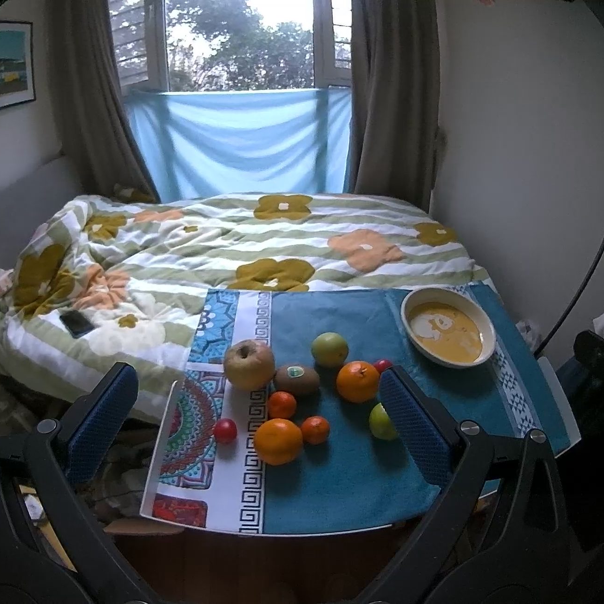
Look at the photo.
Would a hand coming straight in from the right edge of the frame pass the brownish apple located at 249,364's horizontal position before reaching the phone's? yes
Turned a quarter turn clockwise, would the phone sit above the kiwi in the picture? yes
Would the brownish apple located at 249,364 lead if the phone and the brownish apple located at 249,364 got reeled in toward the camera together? yes
